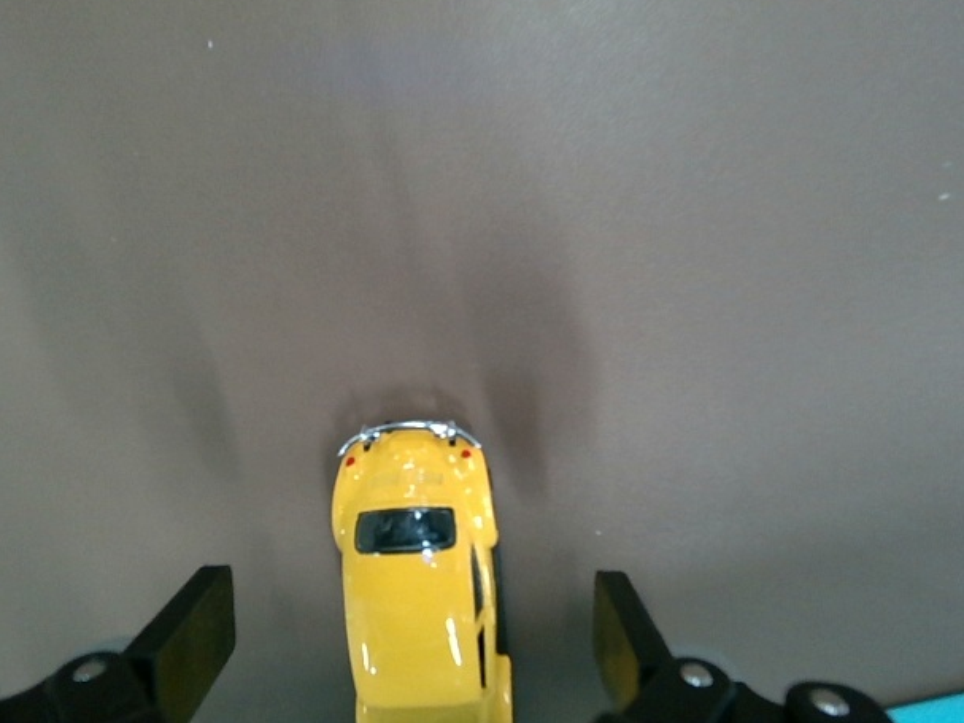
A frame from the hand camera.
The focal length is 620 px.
You point straight at the yellow car at 415,531 after moving zero centimetres left and two centimetres up.
